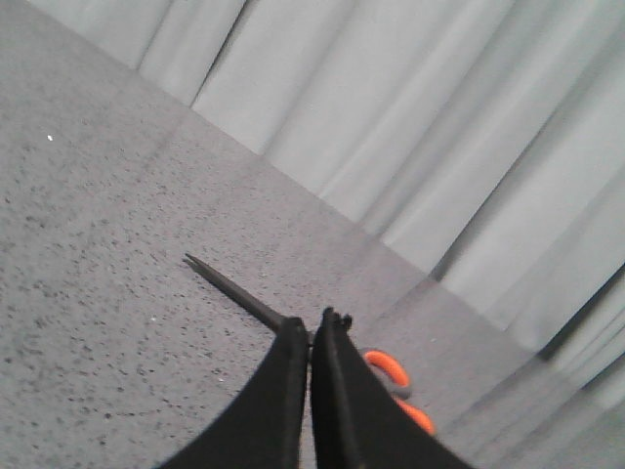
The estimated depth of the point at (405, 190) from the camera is 64.7 centimetres.
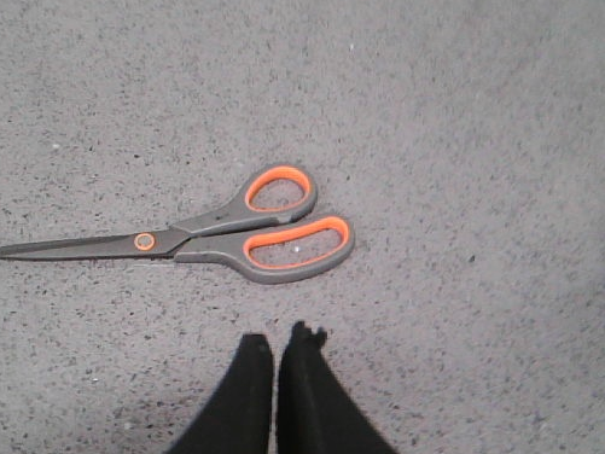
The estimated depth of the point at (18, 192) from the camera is 33.9 centimetres.
